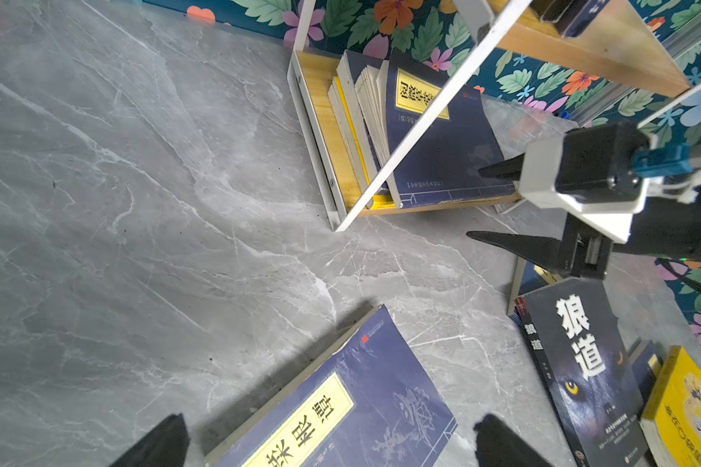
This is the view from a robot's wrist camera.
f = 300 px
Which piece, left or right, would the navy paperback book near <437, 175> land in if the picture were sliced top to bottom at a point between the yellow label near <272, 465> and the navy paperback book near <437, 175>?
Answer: Right.
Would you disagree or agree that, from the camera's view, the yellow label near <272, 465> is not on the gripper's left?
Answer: Disagree.
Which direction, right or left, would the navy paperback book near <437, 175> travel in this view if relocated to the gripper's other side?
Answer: Left.
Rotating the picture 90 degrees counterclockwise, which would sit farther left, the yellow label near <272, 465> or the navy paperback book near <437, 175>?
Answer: The navy paperback book.
